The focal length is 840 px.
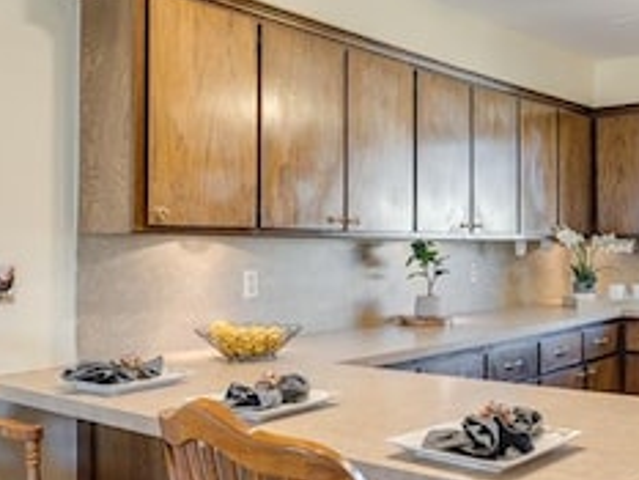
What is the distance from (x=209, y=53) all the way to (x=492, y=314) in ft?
7.67

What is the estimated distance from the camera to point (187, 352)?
3.13 metres

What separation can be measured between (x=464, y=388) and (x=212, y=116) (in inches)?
50.7

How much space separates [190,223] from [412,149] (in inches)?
50.5

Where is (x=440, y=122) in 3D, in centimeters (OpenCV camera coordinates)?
(58, -56, 393)

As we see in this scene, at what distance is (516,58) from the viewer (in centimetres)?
459

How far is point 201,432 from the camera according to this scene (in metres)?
1.23

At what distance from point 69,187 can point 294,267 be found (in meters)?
1.04

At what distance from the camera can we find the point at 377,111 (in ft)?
11.8

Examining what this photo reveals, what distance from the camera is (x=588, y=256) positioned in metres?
5.04

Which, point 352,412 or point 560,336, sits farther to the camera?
point 560,336

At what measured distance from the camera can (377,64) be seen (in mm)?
3602

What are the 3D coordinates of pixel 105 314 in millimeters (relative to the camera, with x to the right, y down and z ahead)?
(-706, 247, 2980)

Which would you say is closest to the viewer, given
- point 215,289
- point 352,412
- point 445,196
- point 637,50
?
point 352,412

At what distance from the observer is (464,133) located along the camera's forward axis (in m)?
4.09

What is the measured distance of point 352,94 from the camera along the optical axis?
3.47 metres

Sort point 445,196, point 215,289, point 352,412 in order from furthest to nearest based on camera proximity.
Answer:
1. point 445,196
2. point 215,289
3. point 352,412

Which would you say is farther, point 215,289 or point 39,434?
point 215,289

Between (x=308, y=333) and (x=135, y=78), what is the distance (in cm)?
140

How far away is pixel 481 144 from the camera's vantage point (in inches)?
166

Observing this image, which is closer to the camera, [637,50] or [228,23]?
[228,23]

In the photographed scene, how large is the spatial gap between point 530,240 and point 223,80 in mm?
2438

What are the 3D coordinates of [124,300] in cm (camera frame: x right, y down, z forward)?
(-65, 20, 302)
